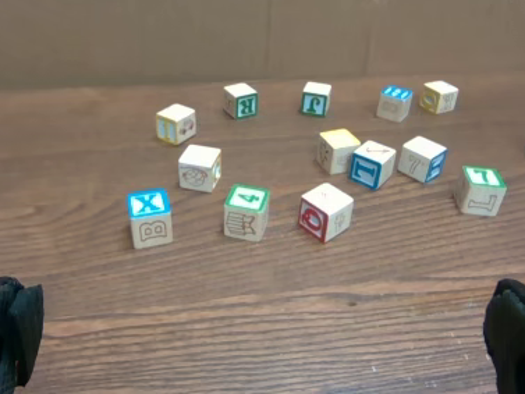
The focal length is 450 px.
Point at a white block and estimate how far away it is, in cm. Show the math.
Location: (199, 159)
Opposite edges: (199, 145), (199, 190)
Size in pixels = 190 - 145 = 45 px
Real size: about 4.0 cm
Distance from the camera = focal length * real size / size in pixels = 450 * 4.0 / 45 = 40.0 cm
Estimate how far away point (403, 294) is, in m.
0.31
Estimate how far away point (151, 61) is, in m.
0.61
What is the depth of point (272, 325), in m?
0.29
